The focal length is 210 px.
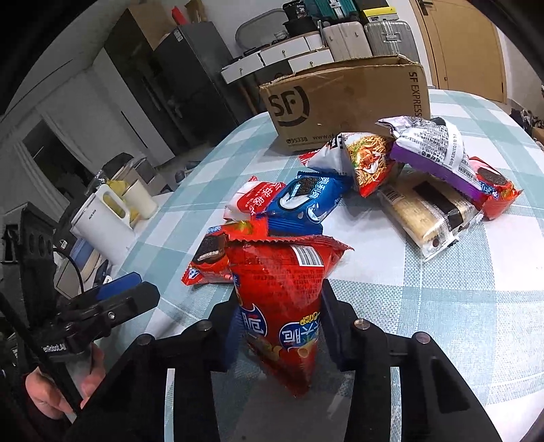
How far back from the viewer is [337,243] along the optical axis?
0.124 m

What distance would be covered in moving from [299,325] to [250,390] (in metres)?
0.077

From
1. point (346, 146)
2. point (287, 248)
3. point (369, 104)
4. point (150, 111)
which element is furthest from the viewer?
point (150, 111)

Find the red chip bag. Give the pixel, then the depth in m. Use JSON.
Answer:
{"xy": [282, 299], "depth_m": 0.093}

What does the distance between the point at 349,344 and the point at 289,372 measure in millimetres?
51

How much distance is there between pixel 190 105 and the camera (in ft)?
6.705

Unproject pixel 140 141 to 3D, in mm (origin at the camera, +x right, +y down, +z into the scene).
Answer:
(-2469, -1634, 2764)

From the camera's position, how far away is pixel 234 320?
86mm

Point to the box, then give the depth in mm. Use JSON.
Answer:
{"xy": [347, 102], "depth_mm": 202}

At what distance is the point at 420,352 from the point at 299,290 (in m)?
0.062

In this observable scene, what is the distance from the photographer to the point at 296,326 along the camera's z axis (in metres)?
0.095

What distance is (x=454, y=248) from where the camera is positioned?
11.8 centimetres

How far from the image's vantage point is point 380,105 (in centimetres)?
18.8

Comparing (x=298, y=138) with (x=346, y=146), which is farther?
(x=298, y=138)

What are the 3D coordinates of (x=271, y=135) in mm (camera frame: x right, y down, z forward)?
(-20, -189, 364)

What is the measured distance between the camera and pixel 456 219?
0.394 feet

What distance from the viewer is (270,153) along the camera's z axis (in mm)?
315

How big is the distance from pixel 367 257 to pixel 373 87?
188mm

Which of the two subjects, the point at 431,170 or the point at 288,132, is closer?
the point at 431,170
